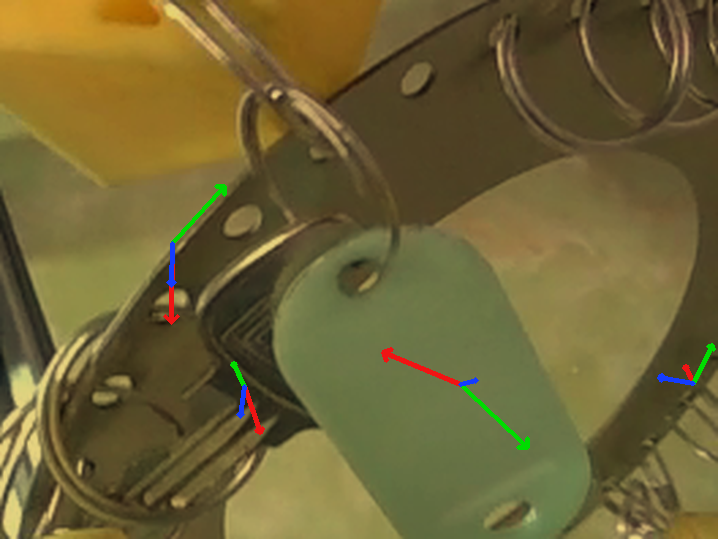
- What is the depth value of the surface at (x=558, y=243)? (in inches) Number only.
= 13.6
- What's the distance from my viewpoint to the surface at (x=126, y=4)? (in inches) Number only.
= 3.9
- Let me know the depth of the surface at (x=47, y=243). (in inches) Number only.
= 16.6
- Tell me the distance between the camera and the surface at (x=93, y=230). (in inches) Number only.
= 16.4
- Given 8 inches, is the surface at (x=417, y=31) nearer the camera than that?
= no
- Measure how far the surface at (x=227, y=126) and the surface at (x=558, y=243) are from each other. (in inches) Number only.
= 10.0
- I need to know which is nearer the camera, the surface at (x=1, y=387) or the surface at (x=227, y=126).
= surface at (x=227, y=126)
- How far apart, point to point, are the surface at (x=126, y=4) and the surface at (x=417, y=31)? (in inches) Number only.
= 13.0
